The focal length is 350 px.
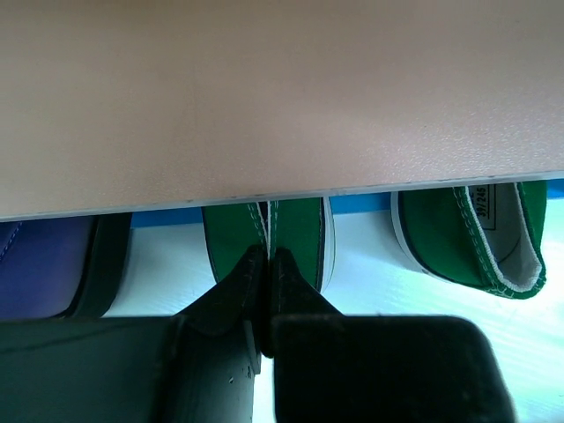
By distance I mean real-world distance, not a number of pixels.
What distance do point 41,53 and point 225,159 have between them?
0.06 meters

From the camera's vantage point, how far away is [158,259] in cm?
23.2

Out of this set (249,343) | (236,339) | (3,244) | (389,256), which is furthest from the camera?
(389,256)

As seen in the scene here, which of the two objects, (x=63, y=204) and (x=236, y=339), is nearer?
(x=236, y=339)

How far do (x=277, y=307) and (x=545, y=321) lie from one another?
189mm

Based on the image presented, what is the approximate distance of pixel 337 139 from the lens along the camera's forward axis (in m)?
0.07

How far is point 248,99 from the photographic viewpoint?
7.8cm

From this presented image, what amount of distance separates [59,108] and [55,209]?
0.03 m

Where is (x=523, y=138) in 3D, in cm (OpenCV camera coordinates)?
(4.8, -1.6, 6.9)

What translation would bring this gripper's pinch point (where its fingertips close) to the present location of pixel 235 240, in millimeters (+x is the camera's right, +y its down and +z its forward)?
(-15, -6, -1)

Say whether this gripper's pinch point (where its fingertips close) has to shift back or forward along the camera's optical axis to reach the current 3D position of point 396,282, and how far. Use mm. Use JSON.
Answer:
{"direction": "forward", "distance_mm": 57}

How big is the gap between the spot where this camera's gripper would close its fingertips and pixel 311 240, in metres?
0.02

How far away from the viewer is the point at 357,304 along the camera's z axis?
210 millimetres

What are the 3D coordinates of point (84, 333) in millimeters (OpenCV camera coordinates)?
(-20, 11, 33)

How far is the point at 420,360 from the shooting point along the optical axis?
0.03 metres

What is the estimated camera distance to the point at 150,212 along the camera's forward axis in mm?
227

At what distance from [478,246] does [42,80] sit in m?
0.15

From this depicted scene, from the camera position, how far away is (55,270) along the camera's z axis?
16.9 centimetres

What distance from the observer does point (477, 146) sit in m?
0.07

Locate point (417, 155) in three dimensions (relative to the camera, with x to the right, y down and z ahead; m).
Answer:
(0.028, -0.013, 0.072)

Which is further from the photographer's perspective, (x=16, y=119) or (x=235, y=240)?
(x=235, y=240)

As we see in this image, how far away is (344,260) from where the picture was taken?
21.2 centimetres

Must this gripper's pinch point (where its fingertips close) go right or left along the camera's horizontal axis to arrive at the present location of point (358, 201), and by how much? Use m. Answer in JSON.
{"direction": "right", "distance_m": 0.051}

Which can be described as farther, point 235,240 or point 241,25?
point 235,240

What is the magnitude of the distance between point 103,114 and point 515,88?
93mm

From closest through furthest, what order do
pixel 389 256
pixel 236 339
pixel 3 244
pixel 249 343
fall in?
pixel 236 339 → pixel 249 343 → pixel 3 244 → pixel 389 256

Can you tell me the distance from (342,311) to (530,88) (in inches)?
6.55
